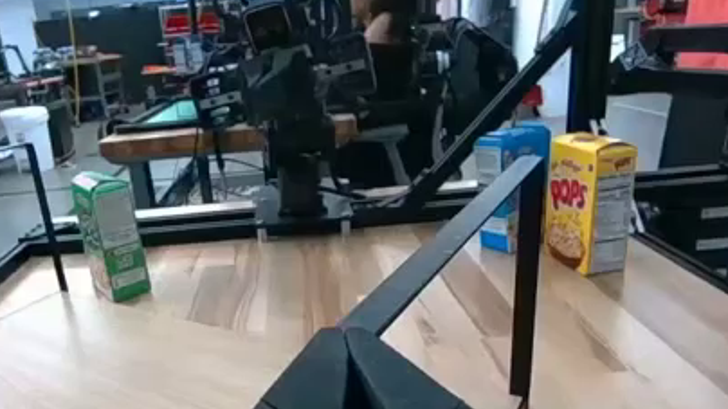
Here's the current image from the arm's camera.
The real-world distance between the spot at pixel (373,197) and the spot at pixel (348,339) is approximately 72cm.
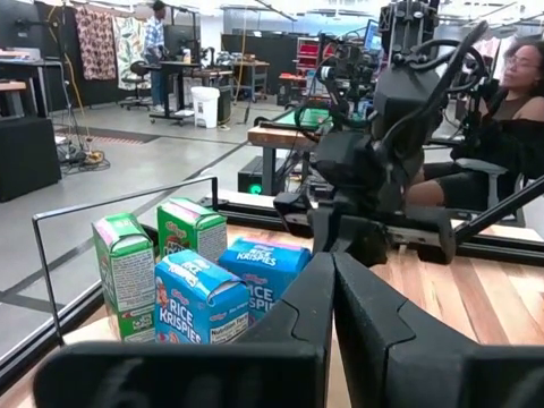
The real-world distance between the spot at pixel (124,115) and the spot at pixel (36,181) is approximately 257cm.
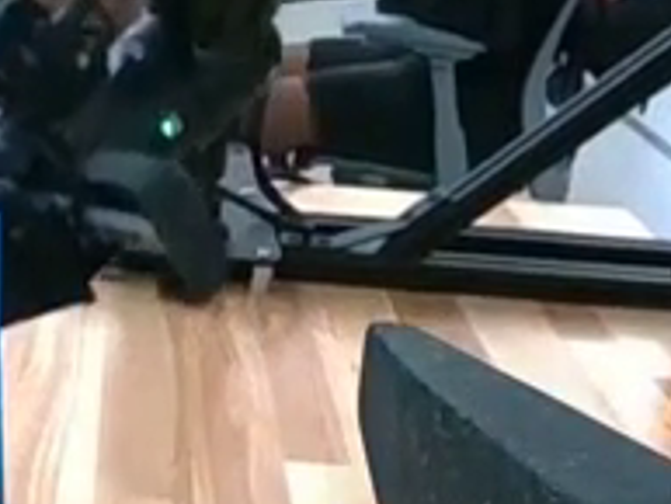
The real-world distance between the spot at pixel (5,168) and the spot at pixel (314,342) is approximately 31cm.
